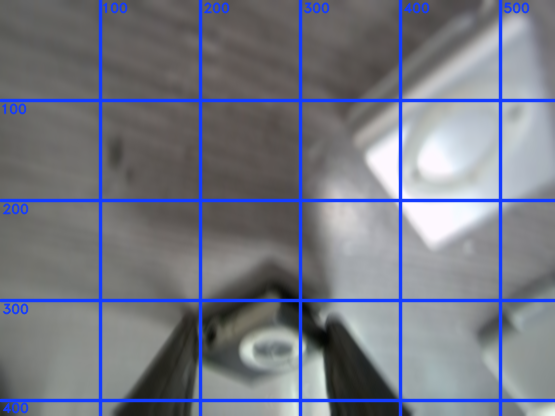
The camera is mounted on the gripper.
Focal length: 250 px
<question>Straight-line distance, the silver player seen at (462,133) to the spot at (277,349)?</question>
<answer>About 7.5cm</answer>
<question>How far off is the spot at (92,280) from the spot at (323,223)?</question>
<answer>About 6.9cm</answer>
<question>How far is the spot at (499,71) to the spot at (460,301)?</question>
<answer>About 9.4cm</answer>
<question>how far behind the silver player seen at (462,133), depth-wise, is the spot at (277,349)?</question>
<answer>About 3.6cm</answer>
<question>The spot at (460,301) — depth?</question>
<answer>About 10.9cm</answer>
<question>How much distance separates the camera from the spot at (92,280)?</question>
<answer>About 7.0cm</answer>
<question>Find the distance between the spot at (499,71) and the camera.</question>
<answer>About 4.2cm</answer>
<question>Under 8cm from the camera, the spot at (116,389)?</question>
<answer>No</answer>
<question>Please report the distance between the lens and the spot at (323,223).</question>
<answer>About 7.0cm</answer>
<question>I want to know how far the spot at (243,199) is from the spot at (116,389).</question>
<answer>About 11.9cm</answer>
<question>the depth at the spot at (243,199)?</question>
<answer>About 6.1cm</answer>
